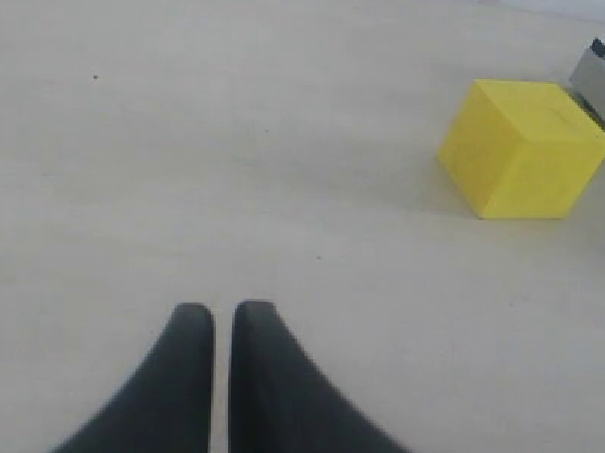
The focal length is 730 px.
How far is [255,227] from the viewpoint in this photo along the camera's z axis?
392 mm

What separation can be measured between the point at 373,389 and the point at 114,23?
338 millimetres

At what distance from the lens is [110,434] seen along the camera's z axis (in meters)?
0.075

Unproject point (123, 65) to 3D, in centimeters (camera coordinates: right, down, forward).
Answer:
(-12.0, -10.9, 48.3)

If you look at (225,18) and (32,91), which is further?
(225,18)

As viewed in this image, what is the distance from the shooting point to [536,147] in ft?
1.395

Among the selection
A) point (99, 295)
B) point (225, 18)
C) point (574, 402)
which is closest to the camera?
point (99, 295)

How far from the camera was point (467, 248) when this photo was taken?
427 millimetres

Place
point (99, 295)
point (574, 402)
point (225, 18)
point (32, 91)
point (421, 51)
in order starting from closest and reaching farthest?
point (99, 295) → point (574, 402) → point (32, 91) → point (225, 18) → point (421, 51)

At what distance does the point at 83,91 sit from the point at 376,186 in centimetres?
19.1

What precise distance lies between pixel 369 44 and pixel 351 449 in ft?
1.821

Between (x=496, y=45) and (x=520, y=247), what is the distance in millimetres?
282

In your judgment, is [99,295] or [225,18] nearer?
[99,295]

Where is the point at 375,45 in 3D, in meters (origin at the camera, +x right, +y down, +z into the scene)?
(0.059, -0.148, 0.602)

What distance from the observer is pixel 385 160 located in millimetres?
476

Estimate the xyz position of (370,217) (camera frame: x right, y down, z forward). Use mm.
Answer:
(38, -5, 426)

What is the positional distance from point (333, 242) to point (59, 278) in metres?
0.146

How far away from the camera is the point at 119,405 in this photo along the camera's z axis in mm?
80

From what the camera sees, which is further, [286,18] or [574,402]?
[286,18]

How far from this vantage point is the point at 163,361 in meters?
0.093

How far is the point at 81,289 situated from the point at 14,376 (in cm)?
5.4

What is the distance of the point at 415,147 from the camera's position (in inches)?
19.59

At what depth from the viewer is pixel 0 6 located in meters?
0.501
